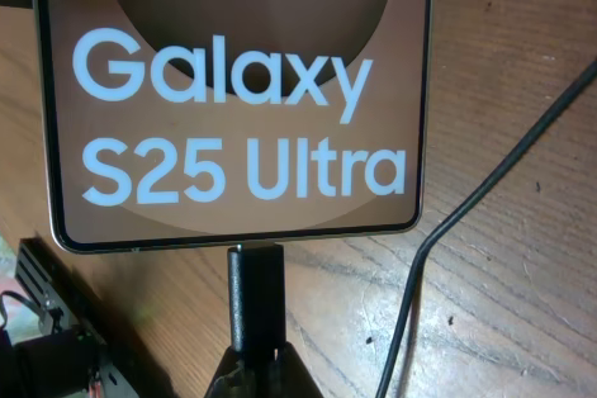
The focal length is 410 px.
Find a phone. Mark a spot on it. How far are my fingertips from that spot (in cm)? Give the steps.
Where the fingertips would meet: at (249, 377), depth: about 9.5 cm
Phone: at (236, 108), depth: about 7.6 cm
Forward = object depth - fingertip depth = 7.6 - 9.5 = -1.9 cm
Right of the fingertips: about -0.2 cm
Down from the fingertips: about -5.7 cm
Total distance = sqrt(forward^2 + right^2 + down^2) = sqrt((-1.9)^2 + (-0.2)^2 + (-5.7)^2) = 6.0 cm
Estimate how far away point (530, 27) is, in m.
0.188
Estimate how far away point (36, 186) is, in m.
0.529
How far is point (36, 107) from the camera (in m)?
0.522
